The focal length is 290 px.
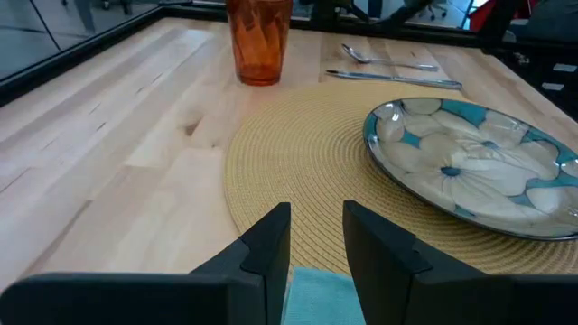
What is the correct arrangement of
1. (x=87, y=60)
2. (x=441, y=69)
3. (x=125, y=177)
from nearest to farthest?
(x=125, y=177) < (x=87, y=60) < (x=441, y=69)

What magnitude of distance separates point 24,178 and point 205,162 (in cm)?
15.4

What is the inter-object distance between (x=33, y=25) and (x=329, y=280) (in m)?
3.816

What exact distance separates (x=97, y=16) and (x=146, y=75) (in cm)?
336.5

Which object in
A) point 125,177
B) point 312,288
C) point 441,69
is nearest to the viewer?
point 312,288

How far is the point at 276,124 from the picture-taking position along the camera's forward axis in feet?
1.105

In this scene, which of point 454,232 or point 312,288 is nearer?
point 312,288

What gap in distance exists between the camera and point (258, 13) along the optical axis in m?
0.364

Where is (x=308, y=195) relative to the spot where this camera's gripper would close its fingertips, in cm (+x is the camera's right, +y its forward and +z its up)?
(0.5, 14.5, -0.7)

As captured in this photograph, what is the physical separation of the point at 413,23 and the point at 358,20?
130 mm

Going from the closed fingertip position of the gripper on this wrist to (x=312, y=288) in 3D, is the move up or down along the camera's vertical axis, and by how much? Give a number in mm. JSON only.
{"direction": "down", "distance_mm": 57}

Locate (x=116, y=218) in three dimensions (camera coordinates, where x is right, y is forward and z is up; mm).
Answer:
(-137, 227, -41)

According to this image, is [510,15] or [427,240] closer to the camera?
[427,240]

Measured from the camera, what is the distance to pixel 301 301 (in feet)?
0.565

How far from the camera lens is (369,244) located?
0.260 feet

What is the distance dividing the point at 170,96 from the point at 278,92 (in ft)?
0.461

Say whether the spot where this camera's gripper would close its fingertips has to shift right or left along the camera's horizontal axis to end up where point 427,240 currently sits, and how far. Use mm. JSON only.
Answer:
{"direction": "right", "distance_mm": 96}

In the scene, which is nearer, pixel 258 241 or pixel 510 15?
pixel 258 241

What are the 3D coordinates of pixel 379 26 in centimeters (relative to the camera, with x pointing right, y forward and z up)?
(19.9, 65.7, 31.5)

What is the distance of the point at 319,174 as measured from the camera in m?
0.275

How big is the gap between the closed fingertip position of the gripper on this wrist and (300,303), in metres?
0.088

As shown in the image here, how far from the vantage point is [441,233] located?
0.233 meters

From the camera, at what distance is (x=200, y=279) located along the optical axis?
3.5 centimetres

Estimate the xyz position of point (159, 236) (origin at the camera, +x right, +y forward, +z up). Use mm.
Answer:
(-99, 218, -52)

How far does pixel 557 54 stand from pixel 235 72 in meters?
0.728

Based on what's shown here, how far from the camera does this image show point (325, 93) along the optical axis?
40.4cm

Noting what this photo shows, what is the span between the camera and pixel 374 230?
0.079m
